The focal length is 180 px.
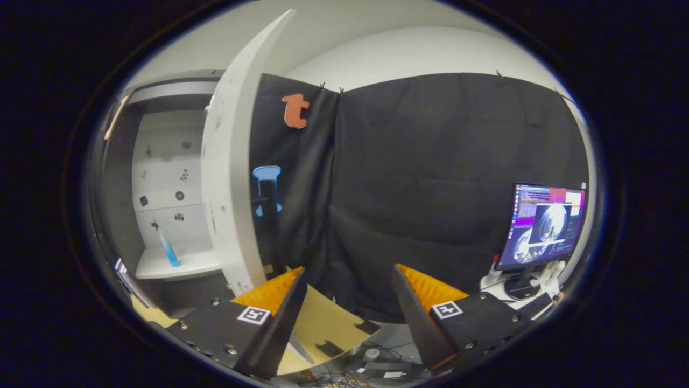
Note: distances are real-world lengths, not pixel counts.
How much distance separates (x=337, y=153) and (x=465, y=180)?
74.0 centimetres

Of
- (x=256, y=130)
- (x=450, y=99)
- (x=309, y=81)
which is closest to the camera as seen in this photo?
(x=450, y=99)

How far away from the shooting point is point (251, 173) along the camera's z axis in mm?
840

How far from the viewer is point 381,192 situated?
32.89 inches

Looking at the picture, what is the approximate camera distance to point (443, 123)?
0.612m

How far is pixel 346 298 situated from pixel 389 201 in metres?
0.716

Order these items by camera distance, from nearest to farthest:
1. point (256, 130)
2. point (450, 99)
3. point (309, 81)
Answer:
point (450, 99) → point (256, 130) → point (309, 81)

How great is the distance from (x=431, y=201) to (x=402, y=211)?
0.478ft

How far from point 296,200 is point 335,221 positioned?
25.8cm

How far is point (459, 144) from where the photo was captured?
58.1 cm

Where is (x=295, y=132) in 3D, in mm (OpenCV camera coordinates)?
(-314, -459, 930)

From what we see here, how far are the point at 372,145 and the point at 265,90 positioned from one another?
75.7 centimetres

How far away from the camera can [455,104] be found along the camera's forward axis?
55.7cm

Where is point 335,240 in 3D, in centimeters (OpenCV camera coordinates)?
(-7.8, 26.2, 101.3)

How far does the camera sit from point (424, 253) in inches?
27.19

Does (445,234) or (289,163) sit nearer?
(445,234)

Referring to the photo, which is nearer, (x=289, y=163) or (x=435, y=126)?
(x=435, y=126)

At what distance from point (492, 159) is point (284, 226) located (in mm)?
1072

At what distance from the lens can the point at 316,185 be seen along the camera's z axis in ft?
3.282

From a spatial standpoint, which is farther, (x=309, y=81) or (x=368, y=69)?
(x=309, y=81)

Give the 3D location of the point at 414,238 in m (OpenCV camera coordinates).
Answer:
(0.291, 0.189, 0.726)

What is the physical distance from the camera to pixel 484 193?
1.734 ft

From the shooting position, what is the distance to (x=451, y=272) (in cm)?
59.9
